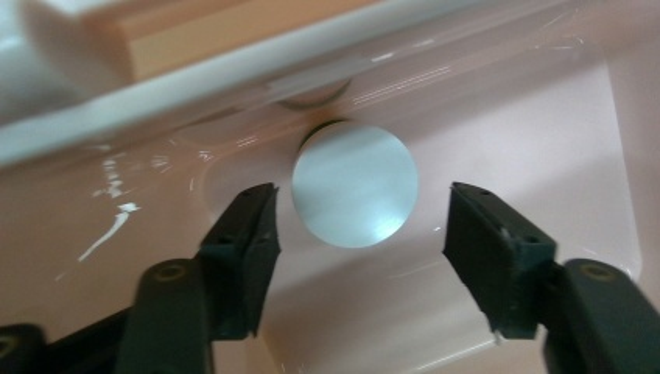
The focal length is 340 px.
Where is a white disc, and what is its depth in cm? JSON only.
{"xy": [355, 186], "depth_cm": 10.6}
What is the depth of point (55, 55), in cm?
2.6
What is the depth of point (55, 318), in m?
0.163
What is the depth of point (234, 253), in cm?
6.9
